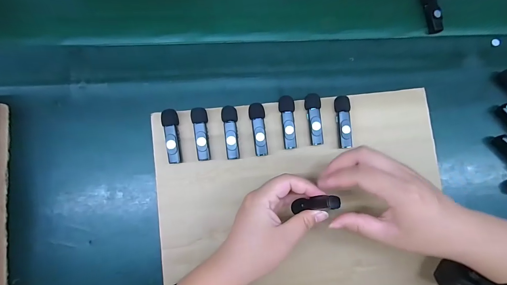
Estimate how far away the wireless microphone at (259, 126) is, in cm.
32.8
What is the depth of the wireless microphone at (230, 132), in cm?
32.6
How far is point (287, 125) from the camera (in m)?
0.327
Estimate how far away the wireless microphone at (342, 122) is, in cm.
33.6
